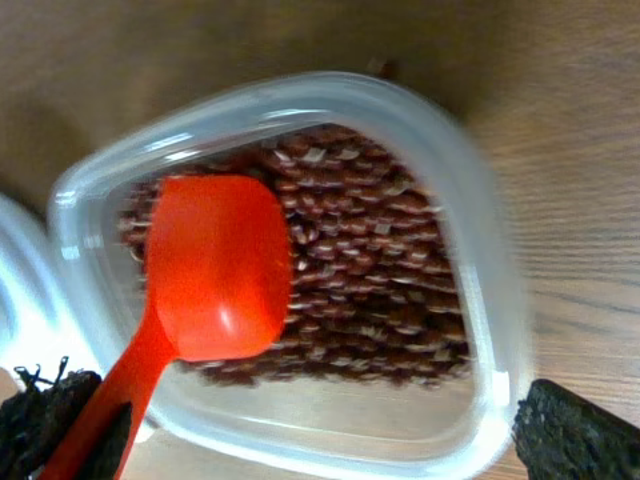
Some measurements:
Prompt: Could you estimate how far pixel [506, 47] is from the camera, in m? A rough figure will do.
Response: 0.14

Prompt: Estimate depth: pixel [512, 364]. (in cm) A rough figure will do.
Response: 10

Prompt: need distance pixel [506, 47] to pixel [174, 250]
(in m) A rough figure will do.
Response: 0.12

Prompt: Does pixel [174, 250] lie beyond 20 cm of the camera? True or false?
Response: false

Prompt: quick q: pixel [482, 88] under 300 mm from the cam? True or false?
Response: true

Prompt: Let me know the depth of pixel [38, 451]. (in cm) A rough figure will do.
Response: 7

